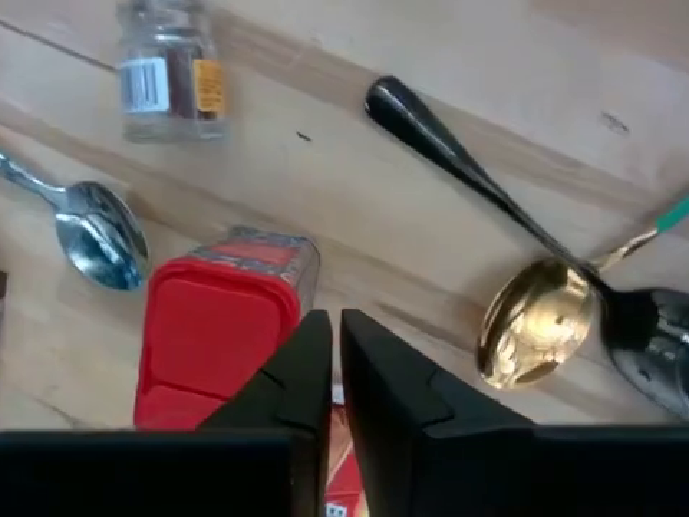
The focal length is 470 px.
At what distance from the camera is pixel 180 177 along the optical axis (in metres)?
0.210

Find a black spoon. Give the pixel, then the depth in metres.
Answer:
(461, 164), 0.204 metres

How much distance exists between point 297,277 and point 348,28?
0.111m

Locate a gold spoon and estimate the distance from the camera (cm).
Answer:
[538, 323], 19.8 cm

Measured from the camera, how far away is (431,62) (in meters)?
0.196

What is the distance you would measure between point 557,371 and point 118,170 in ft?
0.732

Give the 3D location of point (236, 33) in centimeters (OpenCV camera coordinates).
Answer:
(-4.7, -9.6, 19.6)

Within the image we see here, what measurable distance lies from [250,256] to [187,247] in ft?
0.236

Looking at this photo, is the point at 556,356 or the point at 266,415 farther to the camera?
the point at 556,356

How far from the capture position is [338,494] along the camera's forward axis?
207mm

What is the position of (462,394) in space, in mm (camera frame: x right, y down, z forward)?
(17, 19, 69)

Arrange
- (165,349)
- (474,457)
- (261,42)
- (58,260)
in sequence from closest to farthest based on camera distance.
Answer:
1. (474,457)
2. (165,349)
3. (261,42)
4. (58,260)

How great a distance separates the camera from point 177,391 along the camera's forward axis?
142 mm

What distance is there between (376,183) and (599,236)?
0.096 m

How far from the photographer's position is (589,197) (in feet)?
0.673

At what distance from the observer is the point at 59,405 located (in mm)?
239

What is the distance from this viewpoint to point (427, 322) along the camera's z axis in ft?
0.722

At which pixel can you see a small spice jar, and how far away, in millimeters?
(170,71), 163 millimeters

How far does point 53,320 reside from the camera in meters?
0.229

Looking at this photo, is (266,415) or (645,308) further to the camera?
(645,308)
